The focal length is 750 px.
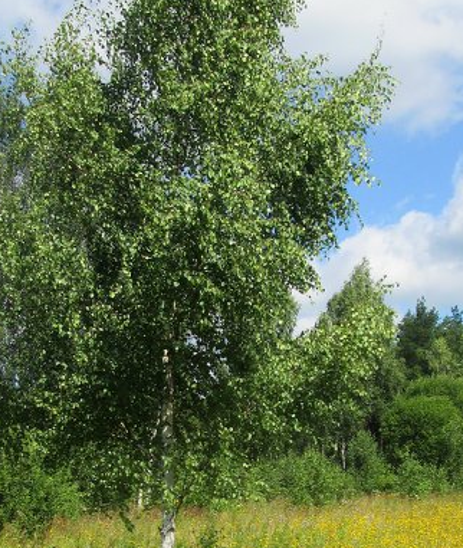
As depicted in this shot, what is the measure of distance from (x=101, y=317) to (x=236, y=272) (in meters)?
1.48

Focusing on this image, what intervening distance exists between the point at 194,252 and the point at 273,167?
140 cm

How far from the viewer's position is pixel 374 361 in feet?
28.9

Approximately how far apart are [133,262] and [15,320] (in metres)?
1.63

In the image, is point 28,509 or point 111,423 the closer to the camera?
point 111,423

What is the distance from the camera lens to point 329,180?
8.42 metres

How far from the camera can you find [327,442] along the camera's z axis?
336 inches

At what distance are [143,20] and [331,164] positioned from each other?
106 inches

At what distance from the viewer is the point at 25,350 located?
813cm

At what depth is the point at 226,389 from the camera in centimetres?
811

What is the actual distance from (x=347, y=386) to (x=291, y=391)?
0.69m

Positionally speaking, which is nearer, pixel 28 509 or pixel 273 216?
pixel 273 216

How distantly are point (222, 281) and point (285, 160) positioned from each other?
1566 mm

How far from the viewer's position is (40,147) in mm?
8230

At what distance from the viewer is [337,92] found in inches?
338

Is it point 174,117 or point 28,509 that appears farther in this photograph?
point 28,509

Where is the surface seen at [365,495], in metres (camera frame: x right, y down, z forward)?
(4.59, 7.59, 25.21)

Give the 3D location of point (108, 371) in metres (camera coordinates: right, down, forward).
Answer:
(-1.30, 1.04, 7.80)

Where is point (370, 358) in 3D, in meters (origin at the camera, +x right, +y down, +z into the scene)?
(1.57, 0.97, 8.46)

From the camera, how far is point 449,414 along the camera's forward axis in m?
35.0

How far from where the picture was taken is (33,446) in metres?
8.03
